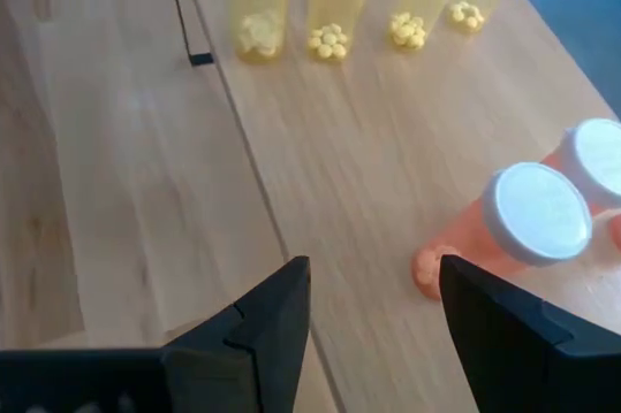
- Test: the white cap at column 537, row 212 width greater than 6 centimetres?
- no
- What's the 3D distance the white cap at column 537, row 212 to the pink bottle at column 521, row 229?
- approximately 0.7 centimetres
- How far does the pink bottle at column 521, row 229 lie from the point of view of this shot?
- approximately 9.0 centimetres
